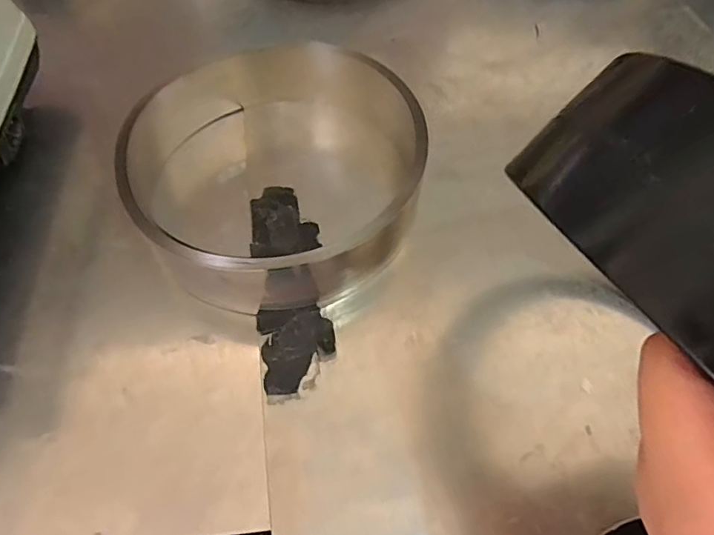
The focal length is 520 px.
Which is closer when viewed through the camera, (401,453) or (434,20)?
(401,453)

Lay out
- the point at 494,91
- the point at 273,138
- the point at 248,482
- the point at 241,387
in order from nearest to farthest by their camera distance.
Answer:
the point at 248,482 → the point at 241,387 → the point at 273,138 → the point at 494,91

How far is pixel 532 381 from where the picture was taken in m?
0.26

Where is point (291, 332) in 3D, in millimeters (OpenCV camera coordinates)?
(-35, 35, 280)

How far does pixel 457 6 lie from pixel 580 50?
10.9 cm

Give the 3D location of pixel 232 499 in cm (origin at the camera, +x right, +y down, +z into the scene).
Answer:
(-5.7, 10.7, 23.7)

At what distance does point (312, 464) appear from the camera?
24.2 cm

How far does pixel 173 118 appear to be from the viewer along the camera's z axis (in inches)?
14.43

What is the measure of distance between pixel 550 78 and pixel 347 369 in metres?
0.27

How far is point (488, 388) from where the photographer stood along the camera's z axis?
26.3 centimetres

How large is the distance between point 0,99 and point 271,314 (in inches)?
8.65

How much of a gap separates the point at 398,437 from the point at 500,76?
28.1cm

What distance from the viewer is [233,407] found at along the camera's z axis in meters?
0.26

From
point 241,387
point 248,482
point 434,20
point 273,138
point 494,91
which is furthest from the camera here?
point 434,20

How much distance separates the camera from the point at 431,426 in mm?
255

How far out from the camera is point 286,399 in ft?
0.85

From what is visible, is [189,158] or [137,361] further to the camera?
[189,158]

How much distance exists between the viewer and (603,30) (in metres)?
0.43

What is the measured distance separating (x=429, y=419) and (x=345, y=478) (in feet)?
0.16

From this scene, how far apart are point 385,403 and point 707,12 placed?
1.486ft

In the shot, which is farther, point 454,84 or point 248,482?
point 454,84

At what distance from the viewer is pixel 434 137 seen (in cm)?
36.4

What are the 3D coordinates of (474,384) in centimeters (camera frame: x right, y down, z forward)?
(5.8, 5.8, 26.5)
